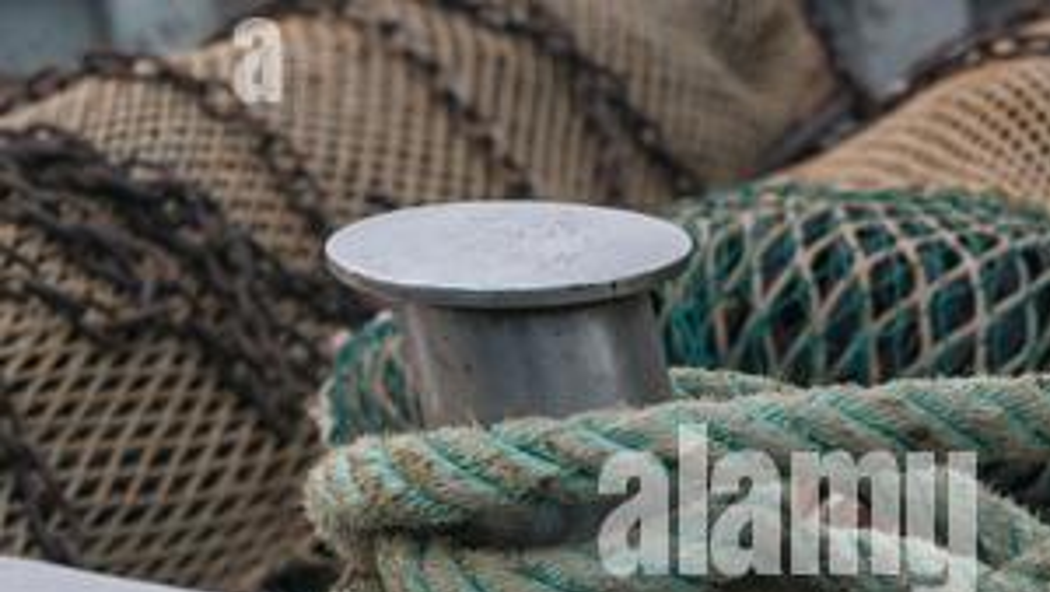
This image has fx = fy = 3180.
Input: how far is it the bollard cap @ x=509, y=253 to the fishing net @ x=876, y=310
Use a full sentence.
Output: The Euclidean distance from the bollard cap @ x=509, y=253 to the fishing net @ x=876, y=310 measures 0.7 m.
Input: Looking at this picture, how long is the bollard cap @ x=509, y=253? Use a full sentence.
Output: Along its longest axis, the bollard cap @ x=509, y=253 measures 0.2 m.
